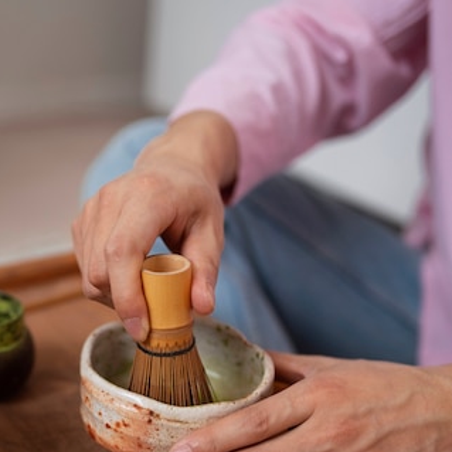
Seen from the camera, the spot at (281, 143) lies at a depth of 1045 millimetres.
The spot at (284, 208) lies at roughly 1115 millimetres from the camera.
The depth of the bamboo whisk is 799 millimetres.
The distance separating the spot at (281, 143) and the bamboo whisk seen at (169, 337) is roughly 299 millimetres.
